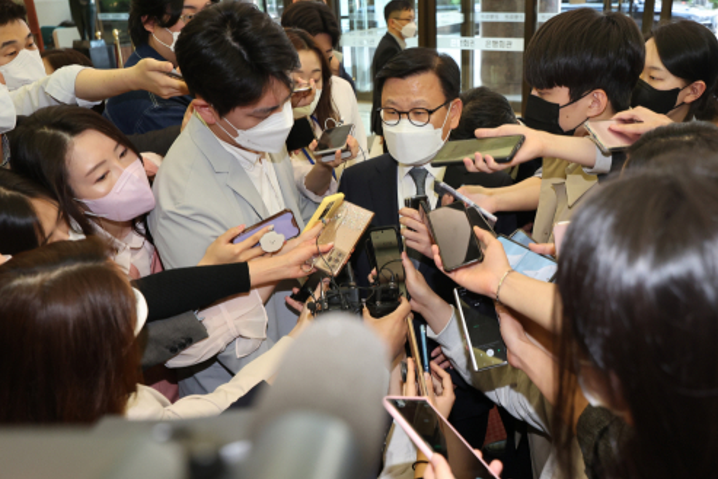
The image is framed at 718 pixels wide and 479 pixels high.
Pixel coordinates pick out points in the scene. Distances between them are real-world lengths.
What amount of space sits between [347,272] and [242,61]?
0.68 meters

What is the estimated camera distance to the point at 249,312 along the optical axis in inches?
68.2

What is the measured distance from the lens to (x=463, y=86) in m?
8.02

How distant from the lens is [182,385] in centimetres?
189

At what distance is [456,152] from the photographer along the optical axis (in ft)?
5.55

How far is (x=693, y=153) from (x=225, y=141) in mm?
1402

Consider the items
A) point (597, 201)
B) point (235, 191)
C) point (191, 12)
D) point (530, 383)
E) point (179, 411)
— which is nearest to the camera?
point (597, 201)

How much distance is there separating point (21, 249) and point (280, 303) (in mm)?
795

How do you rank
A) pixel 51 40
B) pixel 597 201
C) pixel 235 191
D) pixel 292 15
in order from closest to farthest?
pixel 597 201 < pixel 235 191 < pixel 292 15 < pixel 51 40

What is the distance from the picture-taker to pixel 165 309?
4.95 feet

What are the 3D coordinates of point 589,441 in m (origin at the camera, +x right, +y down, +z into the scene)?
(0.42, 0.37, 1.03)

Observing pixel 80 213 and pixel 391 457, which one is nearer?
pixel 391 457

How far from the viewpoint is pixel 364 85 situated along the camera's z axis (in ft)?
30.5

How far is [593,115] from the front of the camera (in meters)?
1.93

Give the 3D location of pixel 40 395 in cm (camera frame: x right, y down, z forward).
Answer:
(-51, 25, 95)

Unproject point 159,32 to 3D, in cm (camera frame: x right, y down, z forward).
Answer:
(-91, -95, 272)

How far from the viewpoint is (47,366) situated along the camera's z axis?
97cm

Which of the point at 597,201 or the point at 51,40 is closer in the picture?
the point at 597,201

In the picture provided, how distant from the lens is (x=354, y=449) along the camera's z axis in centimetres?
26

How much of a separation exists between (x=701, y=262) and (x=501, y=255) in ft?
2.38

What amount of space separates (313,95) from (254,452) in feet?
8.87

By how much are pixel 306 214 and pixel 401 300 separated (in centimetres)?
87
